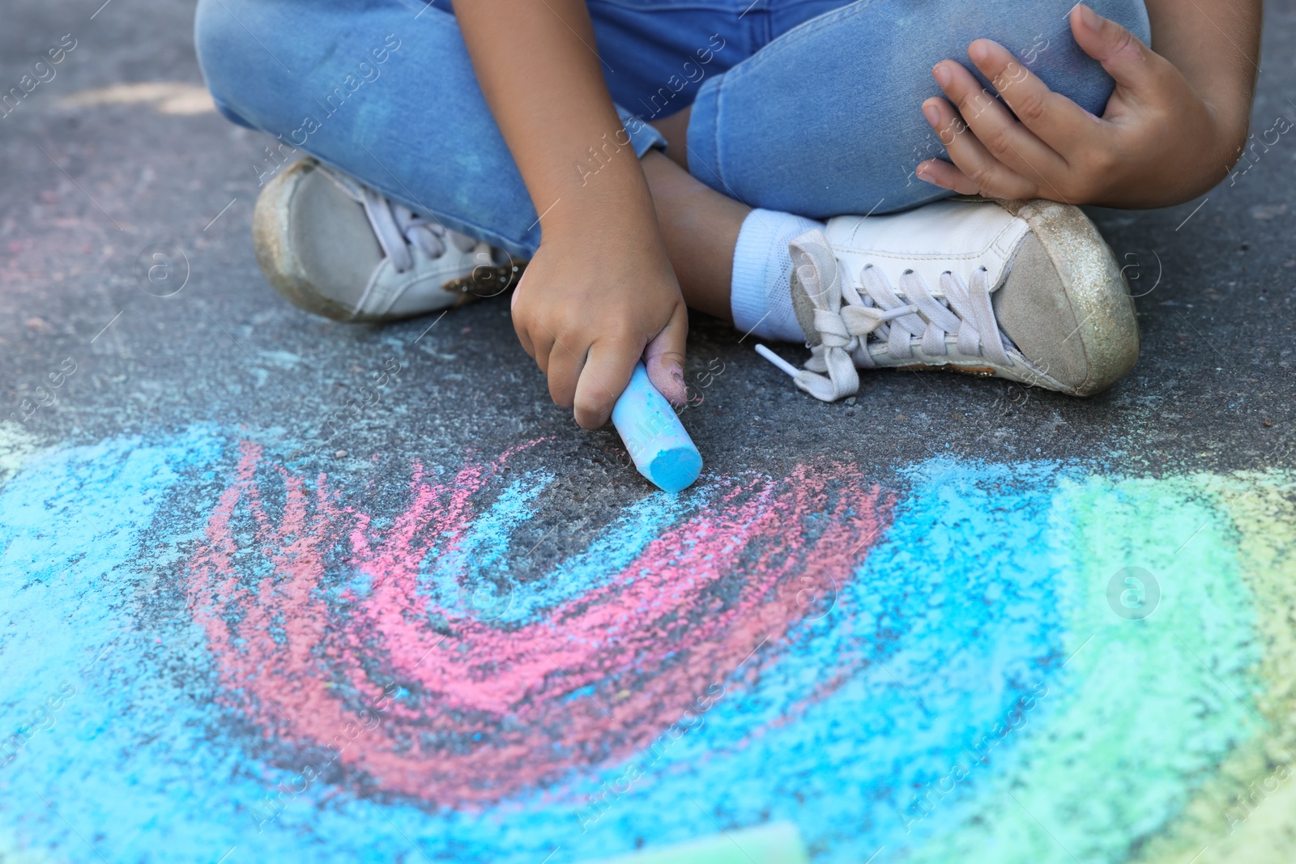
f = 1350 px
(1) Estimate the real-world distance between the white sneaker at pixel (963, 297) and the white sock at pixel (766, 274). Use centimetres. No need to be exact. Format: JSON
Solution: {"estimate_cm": 10}
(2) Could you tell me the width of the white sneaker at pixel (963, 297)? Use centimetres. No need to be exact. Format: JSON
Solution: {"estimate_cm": 8}
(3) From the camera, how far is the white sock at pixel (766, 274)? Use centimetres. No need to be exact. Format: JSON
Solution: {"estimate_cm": 66}
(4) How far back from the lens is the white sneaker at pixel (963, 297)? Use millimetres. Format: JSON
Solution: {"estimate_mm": 611}
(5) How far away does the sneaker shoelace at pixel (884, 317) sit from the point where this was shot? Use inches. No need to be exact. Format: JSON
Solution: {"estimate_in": 25}
